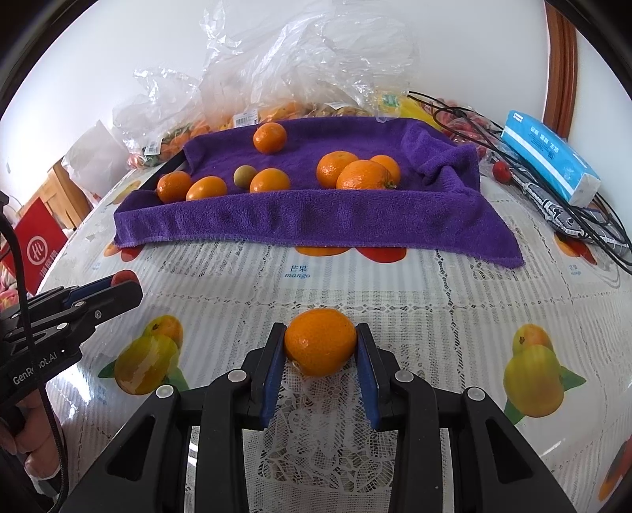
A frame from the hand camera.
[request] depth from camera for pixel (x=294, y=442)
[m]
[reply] roughly 0.09 m
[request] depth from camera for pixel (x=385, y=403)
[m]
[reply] roughly 0.07 m
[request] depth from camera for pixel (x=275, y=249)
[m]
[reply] roughly 0.18 m
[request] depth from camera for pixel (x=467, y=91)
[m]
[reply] roughly 0.33 m
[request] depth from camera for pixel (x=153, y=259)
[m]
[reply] roughly 0.18 m
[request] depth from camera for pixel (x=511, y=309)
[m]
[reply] roughly 0.12 m
